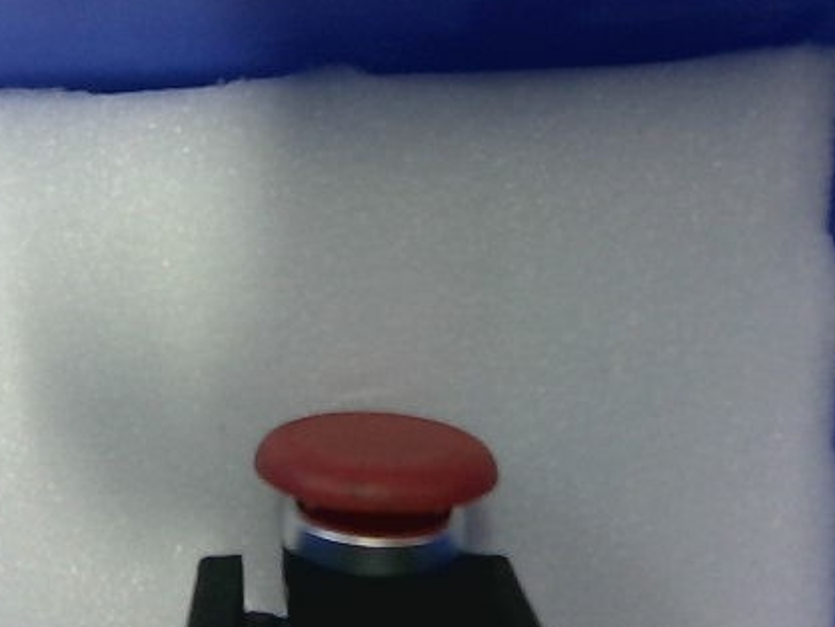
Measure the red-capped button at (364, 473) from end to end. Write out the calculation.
Real span ≈ 3.9 cm
Opposite edges: (260, 473), (496, 473)
Span in pixels = 496 - 260 = 236 px
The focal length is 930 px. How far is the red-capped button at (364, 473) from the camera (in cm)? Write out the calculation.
Distance = focal length * real span / span in pixels = 930 * 3.9 / 236 = 15.4 cm
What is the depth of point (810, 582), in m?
0.18
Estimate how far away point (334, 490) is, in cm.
14.8
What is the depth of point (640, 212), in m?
0.17
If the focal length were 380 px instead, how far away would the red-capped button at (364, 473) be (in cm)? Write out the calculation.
Distance = focal length * real span / span in pixels = 380 * 3.9 / 236 = 6.3 cm
